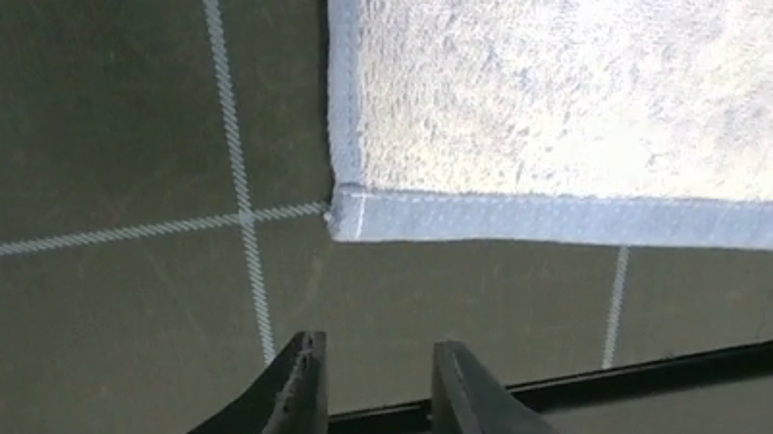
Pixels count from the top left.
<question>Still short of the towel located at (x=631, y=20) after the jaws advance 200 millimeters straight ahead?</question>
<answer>no</answer>
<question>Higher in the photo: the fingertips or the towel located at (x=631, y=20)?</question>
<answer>the towel located at (x=631, y=20)</answer>
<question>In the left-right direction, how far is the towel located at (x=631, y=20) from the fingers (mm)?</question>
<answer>61 millimeters to the right</answer>
